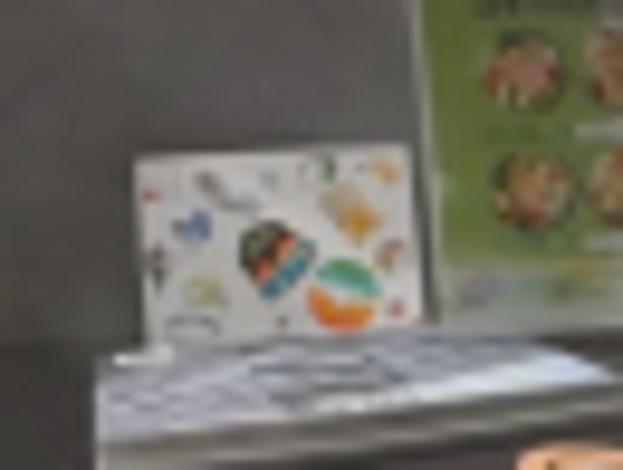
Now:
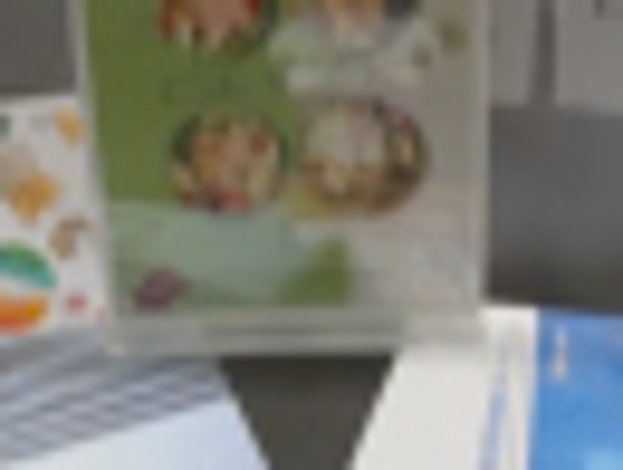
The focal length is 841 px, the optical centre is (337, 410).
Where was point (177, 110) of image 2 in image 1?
[498, 149]
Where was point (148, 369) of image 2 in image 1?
[481, 341]
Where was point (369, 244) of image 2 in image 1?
out of view
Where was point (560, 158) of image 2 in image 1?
out of view
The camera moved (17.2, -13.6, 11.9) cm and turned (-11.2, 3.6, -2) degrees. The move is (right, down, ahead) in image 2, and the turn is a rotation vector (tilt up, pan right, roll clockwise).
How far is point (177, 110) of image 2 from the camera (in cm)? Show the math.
Same point in image 1: (498, 149)
Lens distortion: too large to triangulate
Depth by eye ≈ 41.3 cm
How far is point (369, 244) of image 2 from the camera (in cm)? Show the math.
Same point in image 1: out of view, so can't triangulate
Depth by eye ≈ 44.7 cm
